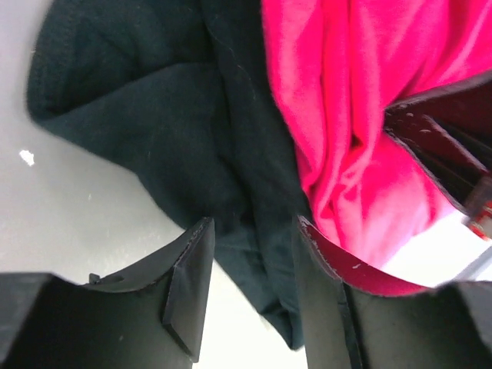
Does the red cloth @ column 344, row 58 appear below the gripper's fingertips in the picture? no
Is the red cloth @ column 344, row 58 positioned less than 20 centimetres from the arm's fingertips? yes
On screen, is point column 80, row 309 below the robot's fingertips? yes
